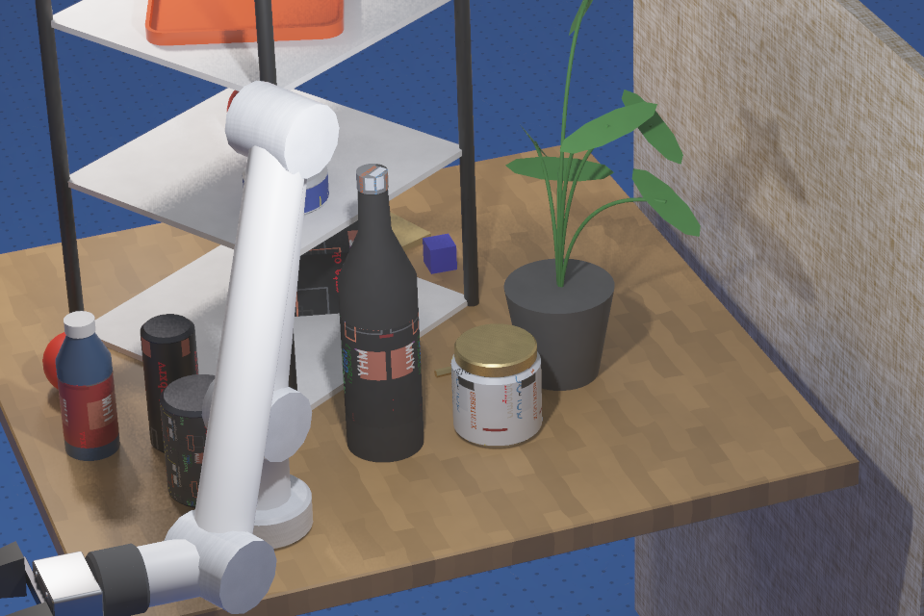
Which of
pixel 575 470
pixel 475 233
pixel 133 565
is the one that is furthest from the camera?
pixel 475 233

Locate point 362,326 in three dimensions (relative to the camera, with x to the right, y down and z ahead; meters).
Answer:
(-0.095, 0.018, 2.942)

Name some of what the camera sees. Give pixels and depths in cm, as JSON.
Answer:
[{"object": "jar", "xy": [497, 385], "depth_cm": 299.0}, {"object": "bottle", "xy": [87, 391], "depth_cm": 299.4}]

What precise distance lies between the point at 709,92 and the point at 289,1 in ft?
1.760

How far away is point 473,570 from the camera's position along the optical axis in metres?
2.897

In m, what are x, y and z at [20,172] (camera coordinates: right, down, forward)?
(-0.720, -0.221, 5.056)

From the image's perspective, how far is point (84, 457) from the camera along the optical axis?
3.033 metres

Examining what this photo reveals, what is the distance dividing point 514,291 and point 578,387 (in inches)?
4.72

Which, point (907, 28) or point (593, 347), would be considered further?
point (907, 28)

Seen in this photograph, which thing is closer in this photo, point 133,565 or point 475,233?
point 133,565

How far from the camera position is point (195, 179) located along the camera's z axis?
3.139 meters

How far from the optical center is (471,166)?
3186 mm

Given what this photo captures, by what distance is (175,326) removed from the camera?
2.989 metres

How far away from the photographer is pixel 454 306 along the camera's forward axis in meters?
3.258

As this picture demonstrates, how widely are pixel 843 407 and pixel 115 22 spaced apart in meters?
0.839

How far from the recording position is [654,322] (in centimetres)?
323.0

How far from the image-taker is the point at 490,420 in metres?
3.011

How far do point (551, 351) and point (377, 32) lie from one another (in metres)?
0.364
